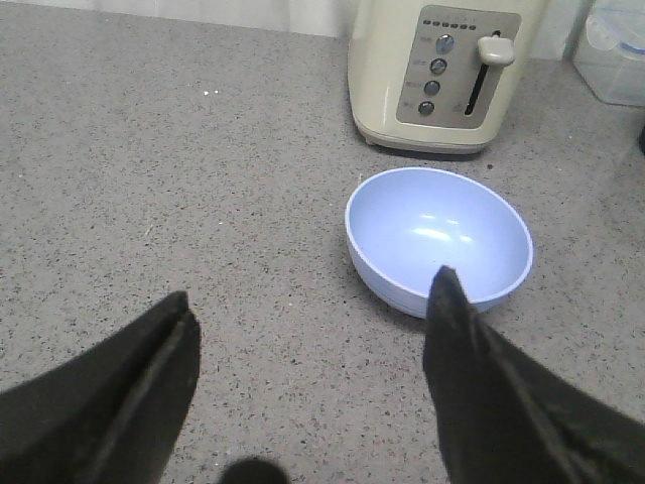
Relative to the camera, the point at <4, 395> sits at a depth of 7.0 cm.
The estimated distance from the point at <550, 119> to the point at <179, 166> is 42.7 cm.
From the lens, the point at <594, 385> is about 33.7 cm away.
The point at <179, 166> sits 46.0 cm from the camera.
The estimated depth of the point at <550, 119> from the camera is 58.8 cm.
In camera coordinates, the point at <121, 114> has a depth of 51.2 cm.
